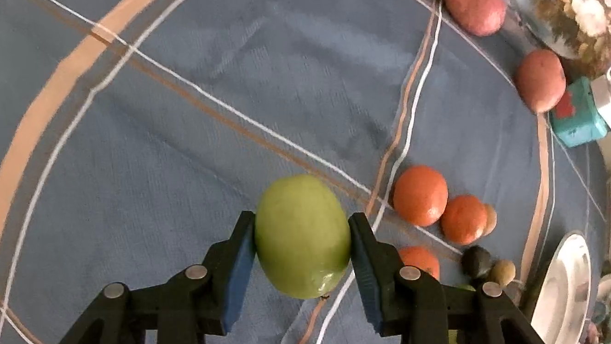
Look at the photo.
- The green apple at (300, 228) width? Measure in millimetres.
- 35 millimetres wide.
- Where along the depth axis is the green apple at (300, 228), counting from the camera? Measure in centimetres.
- 9.4 centimetres or so.
